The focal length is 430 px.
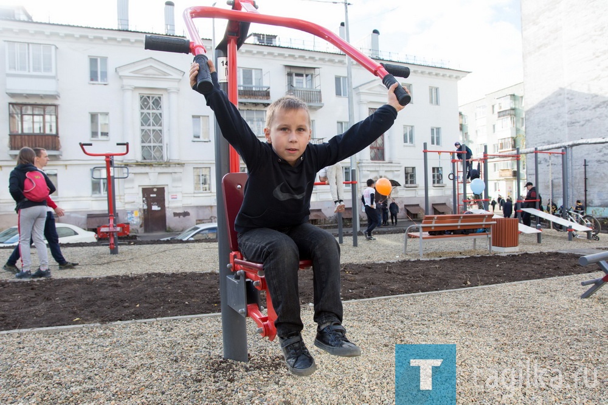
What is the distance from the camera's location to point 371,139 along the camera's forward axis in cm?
254

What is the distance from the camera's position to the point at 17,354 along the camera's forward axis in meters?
3.22

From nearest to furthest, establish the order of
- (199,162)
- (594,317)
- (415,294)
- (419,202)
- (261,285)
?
(261,285) < (594,317) < (415,294) < (199,162) < (419,202)

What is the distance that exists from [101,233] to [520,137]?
56.7 m

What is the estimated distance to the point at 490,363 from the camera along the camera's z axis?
2.95 metres

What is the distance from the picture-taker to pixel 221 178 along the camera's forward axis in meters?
2.87

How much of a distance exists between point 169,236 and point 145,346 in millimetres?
20065

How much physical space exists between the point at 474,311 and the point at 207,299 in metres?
2.83

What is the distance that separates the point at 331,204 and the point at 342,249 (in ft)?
59.5

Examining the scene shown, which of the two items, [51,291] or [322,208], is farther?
[322,208]

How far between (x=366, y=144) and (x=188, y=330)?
91.5 inches

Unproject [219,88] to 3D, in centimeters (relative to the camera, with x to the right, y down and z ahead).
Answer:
(-43, -58, 216)

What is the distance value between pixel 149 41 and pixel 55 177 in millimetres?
24890

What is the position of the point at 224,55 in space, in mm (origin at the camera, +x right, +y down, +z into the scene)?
(-562, -1043, 3021)

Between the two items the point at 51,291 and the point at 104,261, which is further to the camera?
the point at 104,261

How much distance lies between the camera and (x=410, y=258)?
8.45 meters

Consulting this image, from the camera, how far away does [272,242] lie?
2.14m

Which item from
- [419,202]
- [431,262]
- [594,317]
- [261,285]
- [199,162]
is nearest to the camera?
[261,285]

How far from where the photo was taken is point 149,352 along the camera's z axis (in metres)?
3.20

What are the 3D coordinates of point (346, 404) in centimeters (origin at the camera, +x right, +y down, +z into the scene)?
(24, 116, 245)

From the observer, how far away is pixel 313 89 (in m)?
28.8

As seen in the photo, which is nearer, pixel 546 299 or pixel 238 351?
pixel 238 351

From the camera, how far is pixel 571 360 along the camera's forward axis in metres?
3.01
